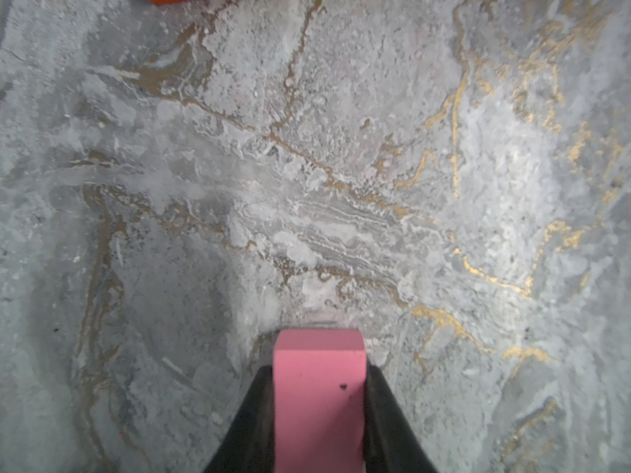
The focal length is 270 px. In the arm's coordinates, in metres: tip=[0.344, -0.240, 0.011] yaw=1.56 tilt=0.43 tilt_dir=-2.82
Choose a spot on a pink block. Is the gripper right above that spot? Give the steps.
Pink block: pixel (318, 399)
Going straight down, the gripper lands at: (322, 383)
Error right in the picture ≈ 0.001 m
Error up in the picture ≈ 0.004 m
Picture right, in the arm's axes = (cos(yaw), sin(yaw)) = (cos(1.56), sin(1.56)) = (0.011, 1.000)
Picture up, in the arm's axes = (-sin(yaw), cos(yaw)) = (-1.000, 0.011)
Move = error right × picture right + error up × picture up = 0.001 × (0.011, 1.000) + 0.004 × (-1.000, 0.011) = (-0.004, 0.001) m
New position = tip + move = (0.344, -0.240) + (-0.004, 0.001) = (0.340, -0.239) m
Distance to move = √((-0.004)² + 0.001²) = 0.004 m
Lined up (within 0.02 m)? 0.004 < 0.02, so yes
